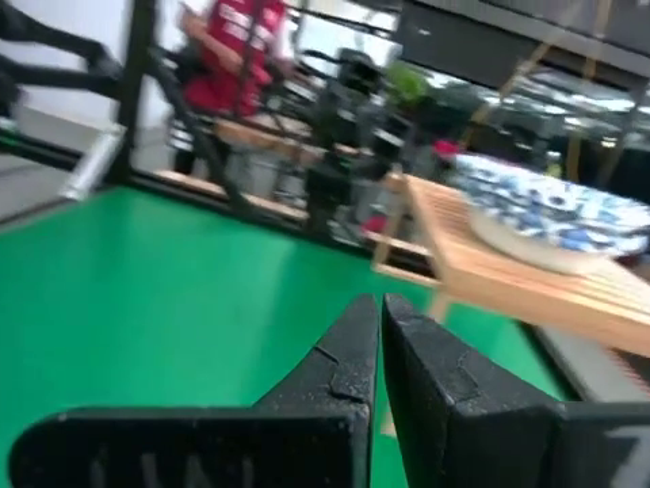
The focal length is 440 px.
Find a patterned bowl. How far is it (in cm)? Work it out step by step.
Position in the image: (559, 224)
Edges: (533, 263), (557, 179)
Span in pixels = √((557 - 533)² + (263 - 179)²) = 87 px
Real span ≈ 7.4 cm
Depth = focal length · real span / span in pixels = 440 · 7.4 / 87 = 37.4 cm
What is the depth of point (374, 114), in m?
0.60
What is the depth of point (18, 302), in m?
0.39
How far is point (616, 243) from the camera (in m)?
0.34
